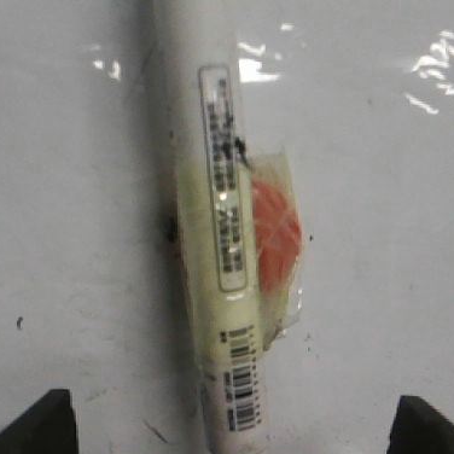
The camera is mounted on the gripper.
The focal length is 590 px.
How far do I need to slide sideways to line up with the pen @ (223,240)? 0.002 m left
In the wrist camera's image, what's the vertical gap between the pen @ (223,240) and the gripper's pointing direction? 0.034 m up
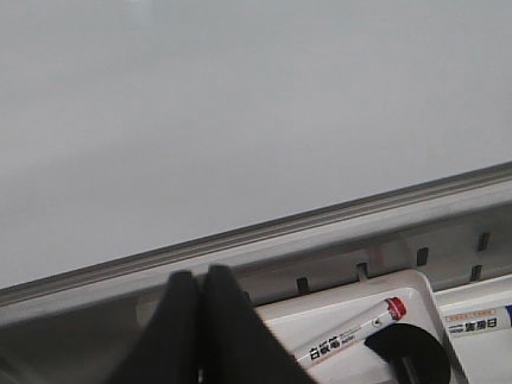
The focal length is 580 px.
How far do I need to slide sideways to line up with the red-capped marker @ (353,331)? 0.105 m right
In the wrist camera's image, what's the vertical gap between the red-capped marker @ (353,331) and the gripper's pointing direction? 0.180 m down
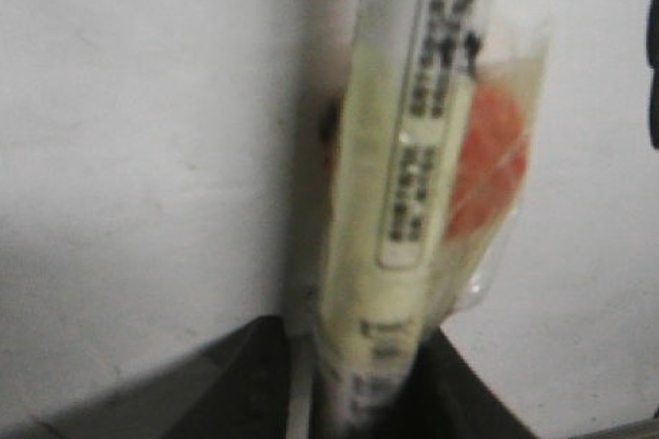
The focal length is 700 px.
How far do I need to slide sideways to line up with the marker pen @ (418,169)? 0.009 m right
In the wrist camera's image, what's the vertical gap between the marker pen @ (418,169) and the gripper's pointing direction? 0.042 m up
